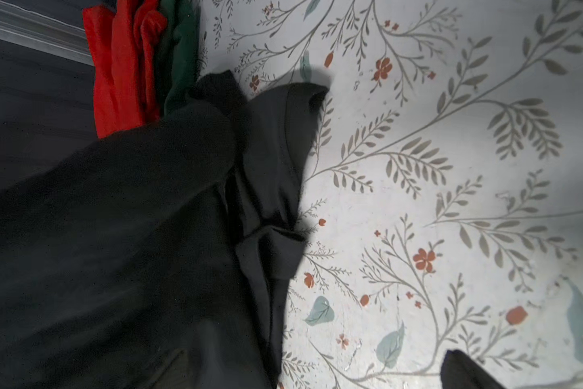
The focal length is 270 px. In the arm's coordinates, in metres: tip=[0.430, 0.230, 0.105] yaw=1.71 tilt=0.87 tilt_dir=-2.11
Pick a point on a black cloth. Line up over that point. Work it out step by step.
Black cloth: pixel (39, 330)
Going straight down, the gripper lands at: (416, 302)
Gap right in the picture ≈ -0.179 m
Gap up in the picture ≈ -0.018 m
Picture right, in the arm's axes = (cos(yaw), sin(yaw)) = (cos(1.71), sin(1.71)) = (-0.139, 0.990)
Picture up, in the arm's axes = (-sin(yaw), cos(yaw)) = (-0.990, -0.139)
Move = gap right × picture right + gap up × picture up = -0.179 × (-0.139, 0.990) + (-0.018) × (-0.990, -0.139) = (0.043, -0.175) m
New position = tip + move = (0.430, 0.230) + (0.043, -0.175) = (0.473, 0.055) m
Length of the move = √(0.043² + (-0.175)²) = 0.180 m
Lined up before moving (within 0.02 m)? 0.180 ≥ 0.02, so no
